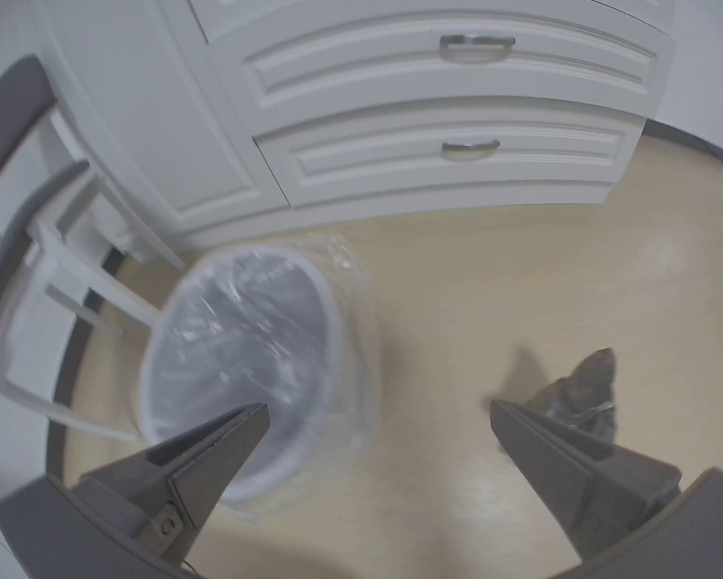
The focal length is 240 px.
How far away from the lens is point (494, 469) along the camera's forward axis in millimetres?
265

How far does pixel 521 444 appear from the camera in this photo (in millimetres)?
66

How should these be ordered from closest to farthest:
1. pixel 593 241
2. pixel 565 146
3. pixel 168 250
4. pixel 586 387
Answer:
pixel 586 387
pixel 565 146
pixel 593 241
pixel 168 250

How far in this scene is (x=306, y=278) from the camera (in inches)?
8.29

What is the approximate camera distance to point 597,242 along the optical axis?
394 mm

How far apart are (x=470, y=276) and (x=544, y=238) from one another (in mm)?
205

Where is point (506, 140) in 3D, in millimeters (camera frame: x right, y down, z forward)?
(265, -276, 359)

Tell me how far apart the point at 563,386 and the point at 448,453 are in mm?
185

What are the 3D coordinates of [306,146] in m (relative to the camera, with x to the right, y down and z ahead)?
(-0.106, -0.270, 0.413)

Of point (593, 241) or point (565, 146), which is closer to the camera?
point (565, 146)

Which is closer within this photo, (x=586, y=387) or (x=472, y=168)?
(x=586, y=387)

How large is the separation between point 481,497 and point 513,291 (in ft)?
1.119

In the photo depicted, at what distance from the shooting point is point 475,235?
48.0 centimetres

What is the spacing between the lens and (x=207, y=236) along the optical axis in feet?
2.144

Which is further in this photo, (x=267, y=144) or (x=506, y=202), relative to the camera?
(x=506, y=202)

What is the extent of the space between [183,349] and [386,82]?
44.3cm

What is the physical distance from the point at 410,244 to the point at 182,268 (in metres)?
0.688

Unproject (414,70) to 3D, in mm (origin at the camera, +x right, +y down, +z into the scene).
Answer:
(74, -322, 274)

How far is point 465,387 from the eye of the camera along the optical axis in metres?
0.340

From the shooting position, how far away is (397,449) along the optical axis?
31.8cm

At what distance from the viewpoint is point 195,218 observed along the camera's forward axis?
22.74 inches

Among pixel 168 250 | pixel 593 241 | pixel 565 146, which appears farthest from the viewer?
pixel 168 250

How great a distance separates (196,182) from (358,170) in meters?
0.384
